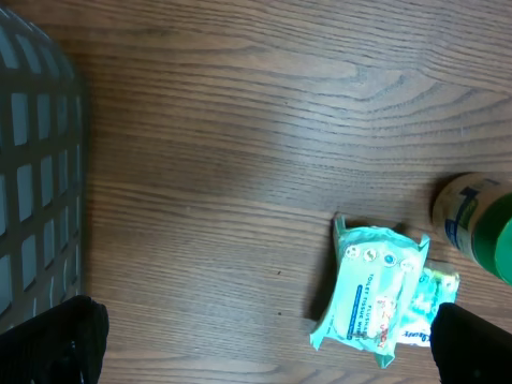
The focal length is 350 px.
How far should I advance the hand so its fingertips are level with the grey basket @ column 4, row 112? Roughly 0.071 m ahead of the tips.
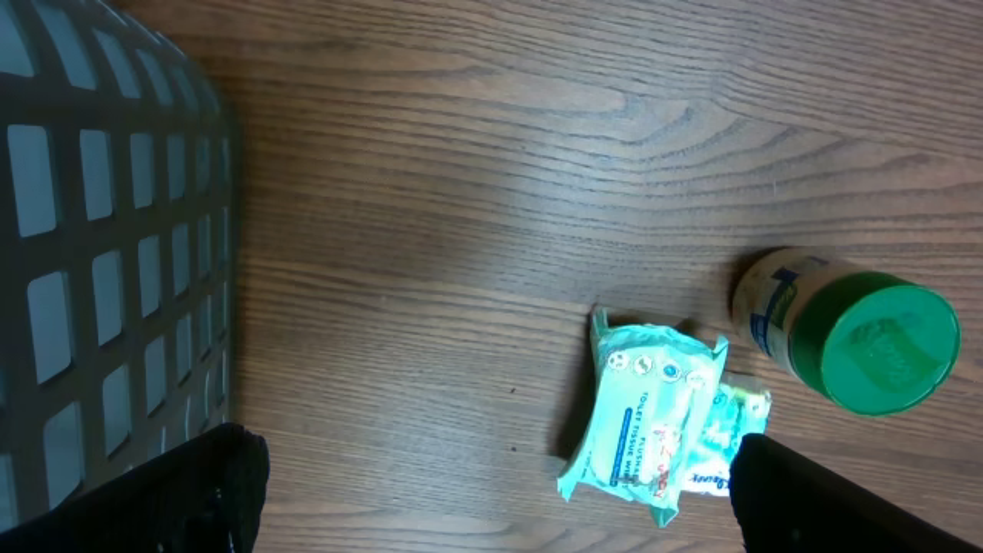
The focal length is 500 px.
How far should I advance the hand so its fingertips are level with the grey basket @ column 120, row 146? Roughly 0.072 m ahead of the tips.
